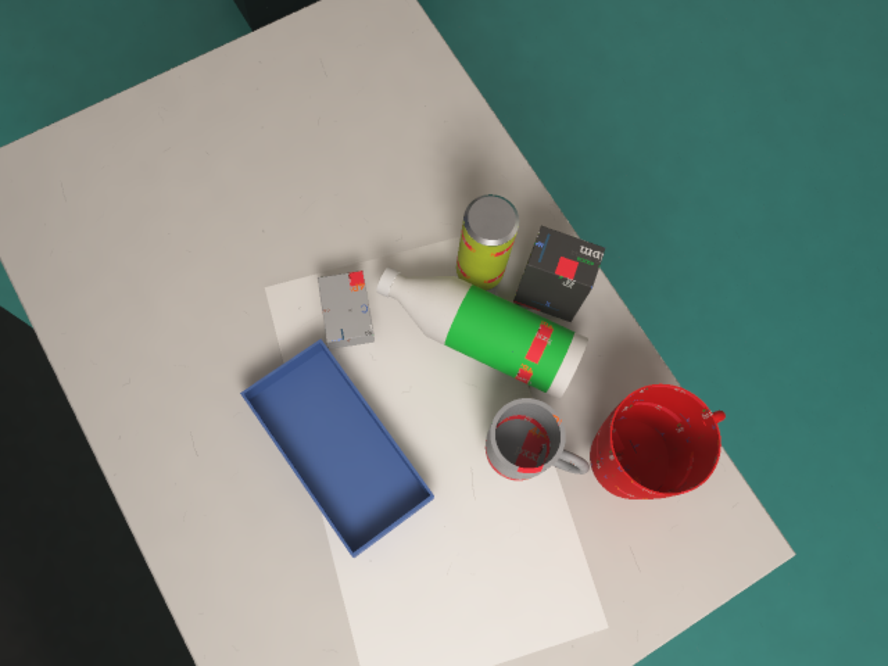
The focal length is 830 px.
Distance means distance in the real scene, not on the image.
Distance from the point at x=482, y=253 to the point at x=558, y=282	80 millimetres
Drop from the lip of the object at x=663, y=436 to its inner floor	122 millimetres
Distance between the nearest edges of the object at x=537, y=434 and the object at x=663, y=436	9 millimetres
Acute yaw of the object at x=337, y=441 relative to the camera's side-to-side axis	54 degrees
